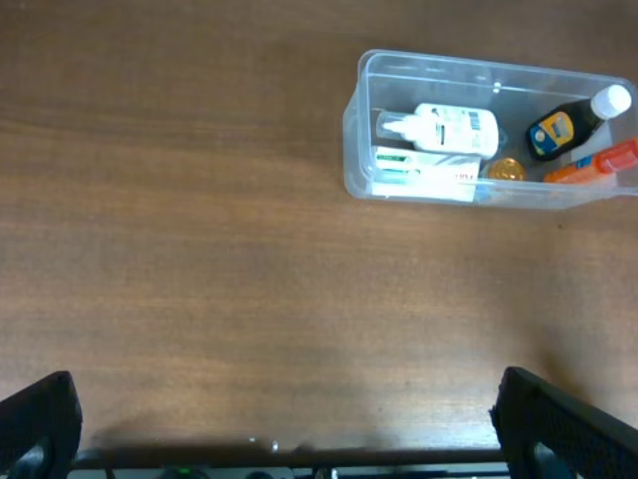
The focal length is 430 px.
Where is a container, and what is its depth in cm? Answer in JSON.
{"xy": [404, 79], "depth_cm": 46.3}
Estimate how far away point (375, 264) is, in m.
0.482
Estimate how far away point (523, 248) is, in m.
0.519
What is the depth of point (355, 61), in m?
0.529
